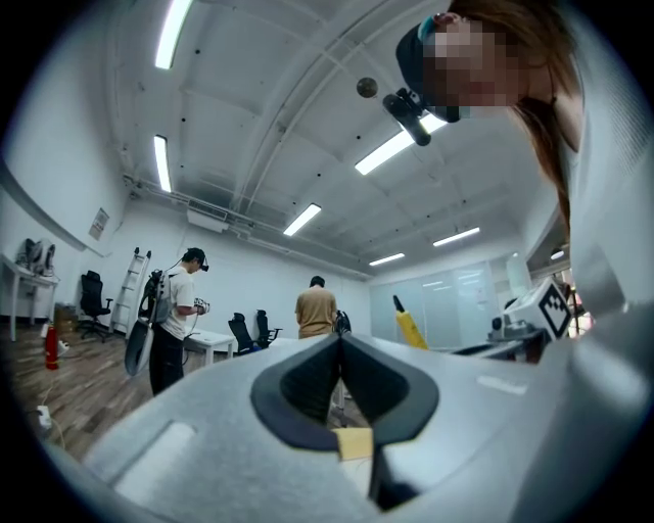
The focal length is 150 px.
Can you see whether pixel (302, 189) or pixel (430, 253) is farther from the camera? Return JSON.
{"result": "pixel (430, 253)"}
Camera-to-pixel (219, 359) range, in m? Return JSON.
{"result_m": 2.11}
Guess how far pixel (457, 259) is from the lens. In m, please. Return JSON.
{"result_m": 3.50}
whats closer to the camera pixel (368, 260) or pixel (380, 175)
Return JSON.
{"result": "pixel (380, 175)"}
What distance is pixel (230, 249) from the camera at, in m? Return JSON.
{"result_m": 3.02}
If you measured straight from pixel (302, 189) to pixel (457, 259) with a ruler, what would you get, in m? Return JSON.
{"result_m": 4.27}
